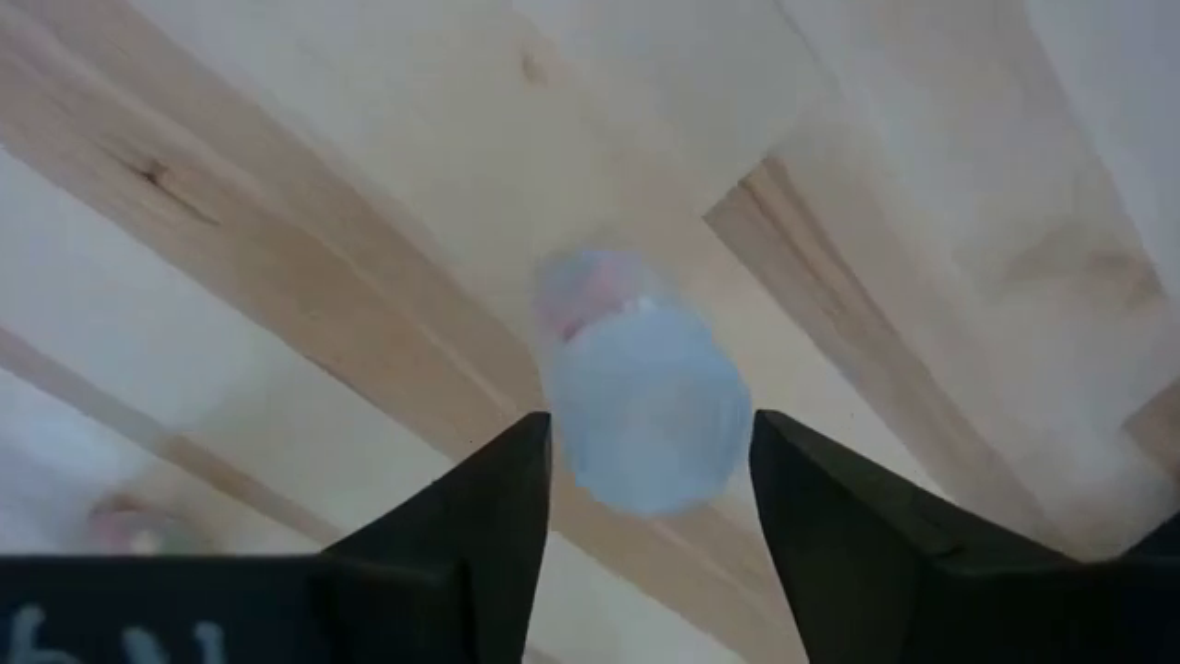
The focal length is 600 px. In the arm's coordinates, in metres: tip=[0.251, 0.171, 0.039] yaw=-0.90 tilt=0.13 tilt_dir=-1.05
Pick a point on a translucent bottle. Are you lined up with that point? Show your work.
Translucent bottle: pixel (646, 386)
Where the gripper would land: (652, 432)
Offset right in the image ≈ -0.001 m
Offset up in the image ≈ 0.008 m
Image right, in the arm's axes = (cos(yaw), sin(yaw)) = (cos(-0.90), sin(-0.90)) = (0.622, -0.783)
Image up, in the arm's axes = (-sin(yaw), cos(yaw)) = (0.783, 0.622)
Move = offset right × image right + offset up × image up = -0.001 × (0.622, -0.783) + 0.008 × (0.783, 0.622) = (0.006, 0.006) m
New position = tip + move = (0.251, 0.171) + (0.006, 0.006) = (0.257, 0.177) m
Length of the move = √(0.006² + 0.006²) = 0.008 m
Lined up (within 0.02 m)? 0.008 < 0.02, so yes
